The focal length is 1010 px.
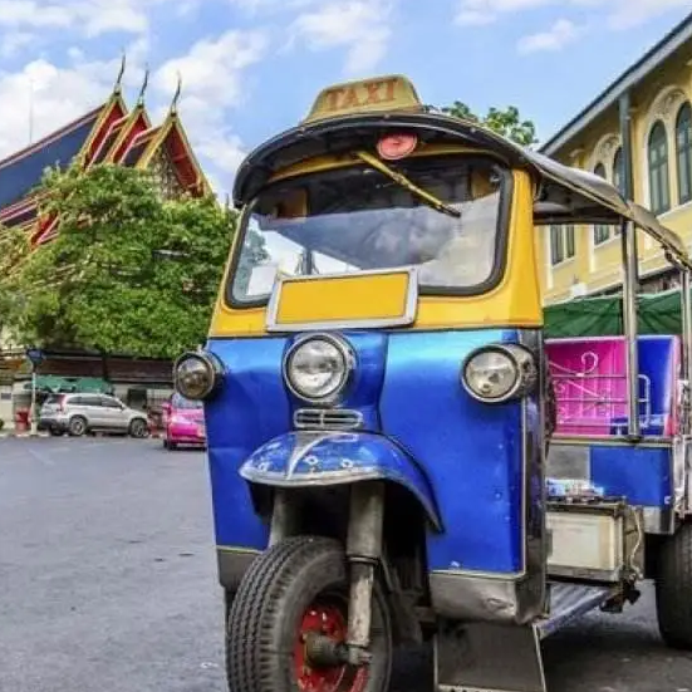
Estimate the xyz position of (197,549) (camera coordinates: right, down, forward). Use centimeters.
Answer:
(-123, 169, 840)

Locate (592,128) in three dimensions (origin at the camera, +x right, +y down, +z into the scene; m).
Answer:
(5.67, -5.02, 23.53)

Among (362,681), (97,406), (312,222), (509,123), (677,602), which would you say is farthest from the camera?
(97,406)

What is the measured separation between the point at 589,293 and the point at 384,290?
2056 cm

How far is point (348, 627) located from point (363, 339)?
1.01m

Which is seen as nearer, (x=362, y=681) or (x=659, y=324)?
(x=362, y=681)

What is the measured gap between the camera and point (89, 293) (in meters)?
34.3

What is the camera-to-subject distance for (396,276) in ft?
12.5

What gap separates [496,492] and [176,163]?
133 feet

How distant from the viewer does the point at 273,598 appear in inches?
125

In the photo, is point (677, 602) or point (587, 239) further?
point (587, 239)

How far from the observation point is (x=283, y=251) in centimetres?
421

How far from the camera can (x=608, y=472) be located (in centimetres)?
516

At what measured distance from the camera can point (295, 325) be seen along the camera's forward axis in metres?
3.91

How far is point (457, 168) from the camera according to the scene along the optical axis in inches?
155

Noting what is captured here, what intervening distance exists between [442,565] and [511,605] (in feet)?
0.87

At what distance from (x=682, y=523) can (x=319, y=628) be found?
2601mm

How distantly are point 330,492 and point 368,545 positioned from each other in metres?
0.27

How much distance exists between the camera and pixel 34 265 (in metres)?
34.6

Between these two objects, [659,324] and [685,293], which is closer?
[685,293]

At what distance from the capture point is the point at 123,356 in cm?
3912

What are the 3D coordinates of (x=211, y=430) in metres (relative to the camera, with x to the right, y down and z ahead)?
(-0.53, 0.33, 4.00)

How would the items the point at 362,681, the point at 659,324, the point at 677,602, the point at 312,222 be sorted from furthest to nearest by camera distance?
the point at 659,324 > the point at 677,602 > the point at 312,222 > the point at 362,681
